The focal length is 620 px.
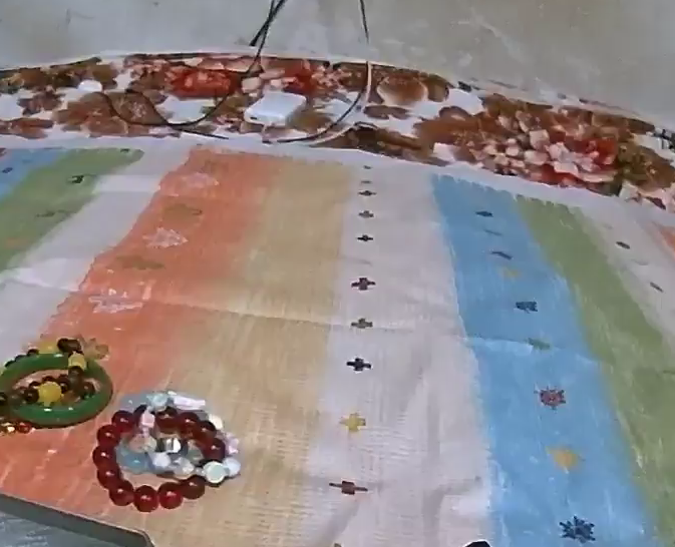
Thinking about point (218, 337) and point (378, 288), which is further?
point (378, 288)

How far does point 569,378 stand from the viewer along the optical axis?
44.1 centimetres

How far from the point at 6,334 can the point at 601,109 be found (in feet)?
3.634

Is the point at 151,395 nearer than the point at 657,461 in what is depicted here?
Yes

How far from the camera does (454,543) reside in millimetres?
285

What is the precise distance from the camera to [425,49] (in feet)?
3.647

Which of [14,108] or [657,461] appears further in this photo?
[14,108]

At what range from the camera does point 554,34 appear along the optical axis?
3.510 ft

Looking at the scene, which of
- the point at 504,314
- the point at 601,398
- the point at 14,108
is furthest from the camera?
the point at 14,108

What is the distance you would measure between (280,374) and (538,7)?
3.176 feet

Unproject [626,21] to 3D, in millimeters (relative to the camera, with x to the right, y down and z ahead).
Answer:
(574, -503, 1037)

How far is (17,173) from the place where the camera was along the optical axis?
72.2 centimetres

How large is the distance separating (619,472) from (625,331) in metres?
0.198

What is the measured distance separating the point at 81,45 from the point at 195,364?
1.014 m

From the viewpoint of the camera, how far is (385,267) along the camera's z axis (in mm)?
566

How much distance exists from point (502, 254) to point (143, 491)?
1.485 feet

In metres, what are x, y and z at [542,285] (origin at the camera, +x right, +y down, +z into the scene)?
(0.198, 0.005, 0.576)

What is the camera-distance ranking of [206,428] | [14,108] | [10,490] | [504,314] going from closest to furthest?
[10,490], [206,428], [504,314], [14,108]

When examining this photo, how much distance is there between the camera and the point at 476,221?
70.5 centimetres

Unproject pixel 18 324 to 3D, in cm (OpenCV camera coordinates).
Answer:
(-23.8, 3.3, 42.0)

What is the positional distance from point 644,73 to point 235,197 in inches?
35.11

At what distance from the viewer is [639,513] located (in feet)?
1.066

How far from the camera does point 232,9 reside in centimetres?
110.5
